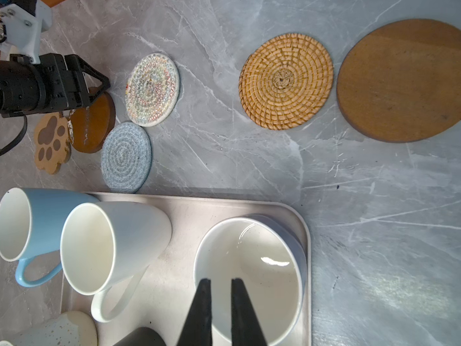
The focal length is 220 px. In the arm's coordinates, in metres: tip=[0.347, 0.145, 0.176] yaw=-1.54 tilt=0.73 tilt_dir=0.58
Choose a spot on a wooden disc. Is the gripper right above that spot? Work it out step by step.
Wooden disc: at (411, 80)
Going straight down, the gripper lands at: (284, 233)
Offset right in the image ≈ 0.121 m
Offset up in the image ≈ 0.135 m
Image right, in the arm's axes = (cos(yaw), sin(yaw)) = (cos(-1.54), sin(-1.54)) = (0.031, -1.000)
Image up, in the arm's axes = (-sin(yaw), cos(yaw)) = (1.000, 0.031)
Move = offset right × image right + offset up × image up = 0.121 × (0.031, -1.000) + 0.135 × (1.000, 0.031) = (0.139, -0.117) m
Target = tip + move = (0.347, 0.145) + (0.139, -0.117) = (0.486, 0.028) m
Length of the move = √(0.139² + (-0.117)²) = 0.182 m
Lined up (within 0.02 m)? 0.182 ≥ 0.02, so no
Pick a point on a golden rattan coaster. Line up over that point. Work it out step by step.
Golden rattan coaster: at (287, 74)
Going straight down, the gripper lands at: (284, 233)
Offset right in the image ≈ 0.011 m
Offset up in the image ≈ 0.169 m
Image right, in the arm's axes = (cos(yaw), sin(yaw)) = (cos(-1.54), sin(-1.54)) = (0.031, -1.000)
Image up, in the arm's axes = (-sin(yaw), cos(yaw)) = (1.000, 0.031)
Move = offset right × image right + offset up × image up = 0.011 × (0.031, -1.000) + 0.169 × (1.000, 0.031) = (0.169, -0.006) m
Target = tip + move = (0.347, 0.145) + (0.169, -0.006) = (0.516, 0.139) m
Length of the move = √(0.169² + (-0.006)²) = 0.169 m
Lined up already (within 0.02 m)? 0.169 ≥ 0.02, so no
